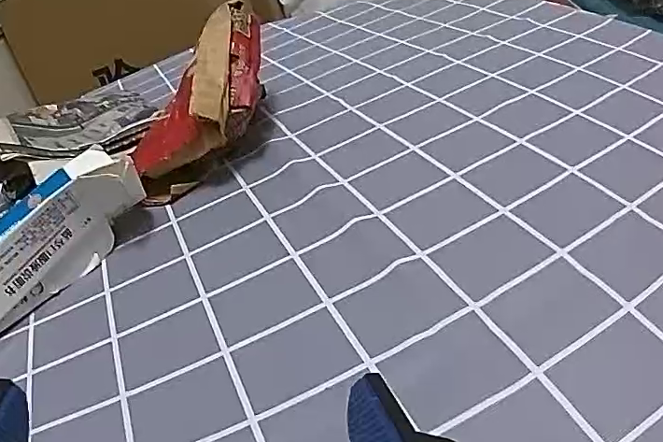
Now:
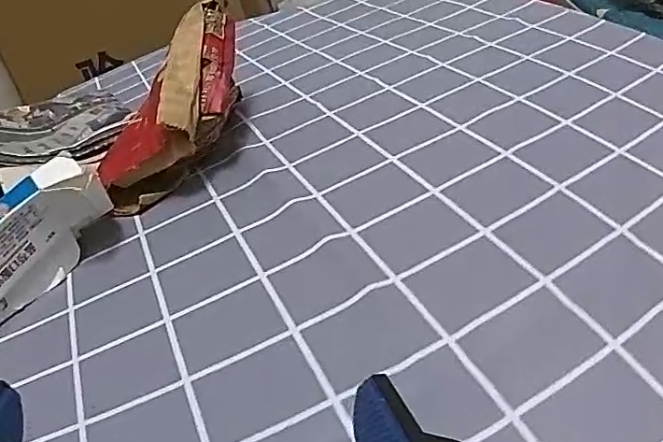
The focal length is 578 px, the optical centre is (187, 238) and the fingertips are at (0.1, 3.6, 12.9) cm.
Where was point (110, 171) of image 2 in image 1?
[143, 161]
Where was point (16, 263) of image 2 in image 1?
[53, 248]
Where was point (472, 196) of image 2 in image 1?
[490, 180]
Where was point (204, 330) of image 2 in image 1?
[238, 307]
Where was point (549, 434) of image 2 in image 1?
[571, 388]
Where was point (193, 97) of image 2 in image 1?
[223, 90]
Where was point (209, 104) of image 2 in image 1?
[238, 97]
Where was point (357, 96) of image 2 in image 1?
[377, 92]
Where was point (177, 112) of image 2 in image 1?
[209, 104]
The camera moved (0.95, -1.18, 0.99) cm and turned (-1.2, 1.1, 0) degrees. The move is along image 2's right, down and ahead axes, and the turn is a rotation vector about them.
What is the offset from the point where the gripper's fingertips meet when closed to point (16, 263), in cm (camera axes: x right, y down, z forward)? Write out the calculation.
In image 1: (53, 248)
Lens distortion: small
Corrected for the turn = (53, 248) rotated by (1.2, -1.1, 0) degrees = (41, 236)
Parallax in y = 236 - 263 = -27 px
Pixels from centre = 236 - 238 = -2 px
Depth = (focal length * move down - pixels from centre * move ahead) / parallax = (578 * (-1.18) - (-2) * 0.99) / (-27) = (-682.04 - (-1.98)) / (-27) = -680.06 / (-27) = 25.2 cm
Right of the camera: about -7.7 cm
Down from the camera: about 1.2 cm
Offset = (right, down, depth) - fingertips = (-7.7, 1.2, 25.2) - (0.1, 3.6, 12.9) = (-7.8, -2.4, 12.3) cm
Between the fingers? no
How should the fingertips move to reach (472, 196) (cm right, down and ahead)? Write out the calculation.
In image 1: (490, 180)
Lens distortion: too large to triangulate
Estimated depth: about 20.0 cm
Right of the camera: about 10.8 cm
Down from the camera: about -1.6 cm
Offset = (right, down, depth) - fingertips = (10.8, -1.6, 20.0) - (0.1, 3.6, 12.9) = (10.7, -5.2, 7.1) cm
Between the fingers? no
